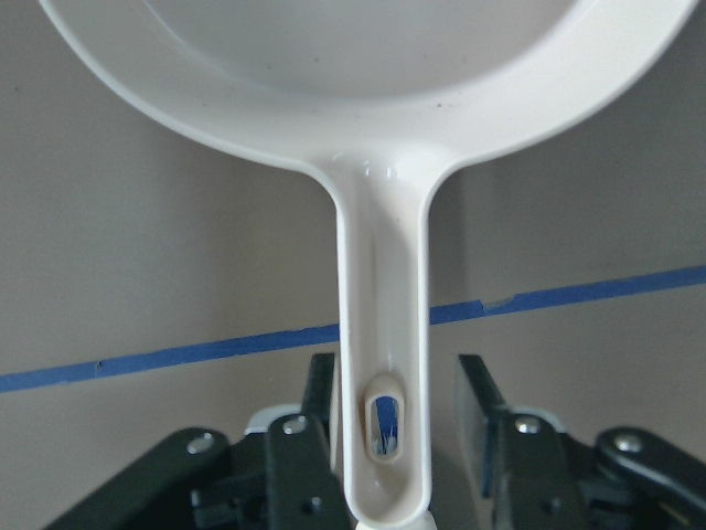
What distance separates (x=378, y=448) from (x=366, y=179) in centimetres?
9.0

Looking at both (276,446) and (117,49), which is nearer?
(276,446)

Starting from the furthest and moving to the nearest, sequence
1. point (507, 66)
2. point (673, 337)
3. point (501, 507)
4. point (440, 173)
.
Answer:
point (673, 337), point (507, 66), point (440, 173), point (501, 507)

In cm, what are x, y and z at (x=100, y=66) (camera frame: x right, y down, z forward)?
(-8.2, -6.3, 16.3)

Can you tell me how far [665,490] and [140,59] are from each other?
19.1 centimetres

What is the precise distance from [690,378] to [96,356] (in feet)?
1.00

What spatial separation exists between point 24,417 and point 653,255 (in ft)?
1.06

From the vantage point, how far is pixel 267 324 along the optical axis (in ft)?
0.81

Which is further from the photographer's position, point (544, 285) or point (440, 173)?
point (544, 285)

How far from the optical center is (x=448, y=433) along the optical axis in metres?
0.27

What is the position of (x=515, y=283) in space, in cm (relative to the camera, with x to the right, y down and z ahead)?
(7.7, 1.0, 25.0)

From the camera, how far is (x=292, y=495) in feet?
0.27

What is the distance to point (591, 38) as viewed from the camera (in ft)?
0.64

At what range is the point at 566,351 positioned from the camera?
0.861 feet

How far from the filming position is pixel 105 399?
25.4 cm

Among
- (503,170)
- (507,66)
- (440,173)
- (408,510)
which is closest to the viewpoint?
(408,510)

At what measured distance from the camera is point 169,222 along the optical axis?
0.23 m

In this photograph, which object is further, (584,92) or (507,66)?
(507,66)

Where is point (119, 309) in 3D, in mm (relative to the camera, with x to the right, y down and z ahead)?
(-113, 22, 242)

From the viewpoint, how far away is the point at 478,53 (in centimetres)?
21.1

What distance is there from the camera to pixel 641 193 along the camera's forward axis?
24.1 cm

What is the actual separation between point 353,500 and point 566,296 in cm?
15.4
